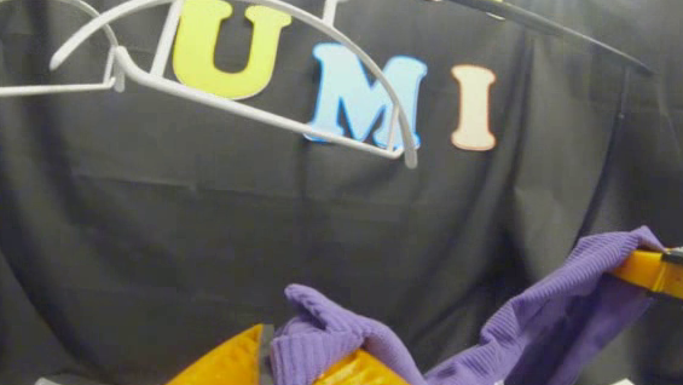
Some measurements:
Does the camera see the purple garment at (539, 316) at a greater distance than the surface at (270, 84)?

No

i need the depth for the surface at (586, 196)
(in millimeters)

996 mm

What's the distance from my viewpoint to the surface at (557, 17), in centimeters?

114.8 cm

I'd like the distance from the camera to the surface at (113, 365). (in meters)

0.978 m

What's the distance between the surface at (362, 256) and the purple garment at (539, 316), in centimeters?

94.3 cm

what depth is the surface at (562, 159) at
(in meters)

1.102 m

